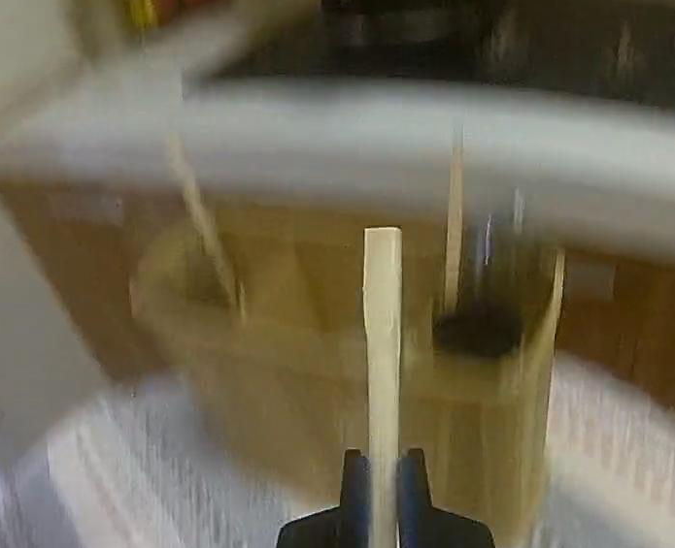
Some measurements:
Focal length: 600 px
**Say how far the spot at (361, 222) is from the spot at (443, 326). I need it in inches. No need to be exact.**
roughly 9 inches

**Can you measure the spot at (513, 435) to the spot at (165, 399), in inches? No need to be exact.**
roughly 11 inches

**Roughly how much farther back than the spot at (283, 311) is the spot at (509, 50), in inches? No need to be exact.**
roughly 6 inches

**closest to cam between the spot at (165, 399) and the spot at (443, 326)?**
the spot at (443, 326)

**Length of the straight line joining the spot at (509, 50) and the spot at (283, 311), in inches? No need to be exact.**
roughly 12 inches

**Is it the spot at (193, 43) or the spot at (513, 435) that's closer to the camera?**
the spot at (513, 435)

